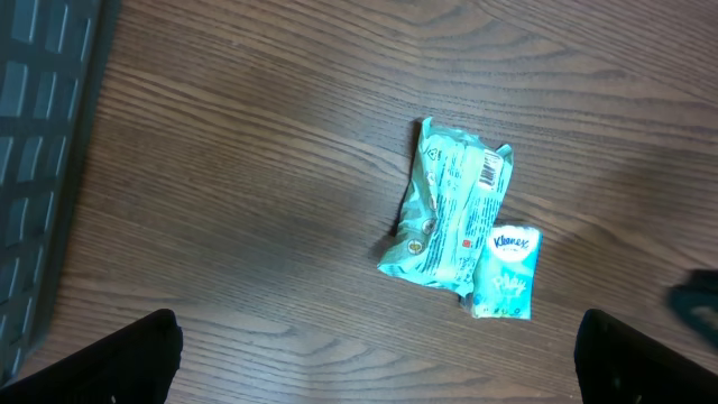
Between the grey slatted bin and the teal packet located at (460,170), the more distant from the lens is the teal packet.
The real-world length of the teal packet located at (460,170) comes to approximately 11.9 cm.
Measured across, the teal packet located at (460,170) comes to 6.8 cm.
